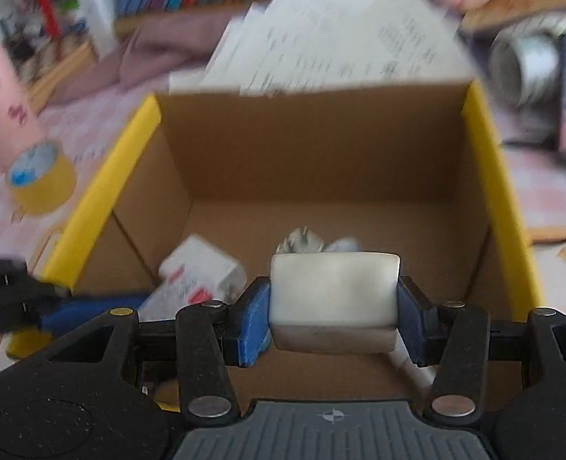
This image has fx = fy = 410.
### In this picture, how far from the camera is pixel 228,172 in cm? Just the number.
34.5

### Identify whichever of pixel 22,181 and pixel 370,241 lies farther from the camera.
pixel 22,181

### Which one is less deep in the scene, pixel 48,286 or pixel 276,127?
pixel 48,286

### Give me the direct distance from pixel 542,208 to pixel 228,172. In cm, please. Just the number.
27.6

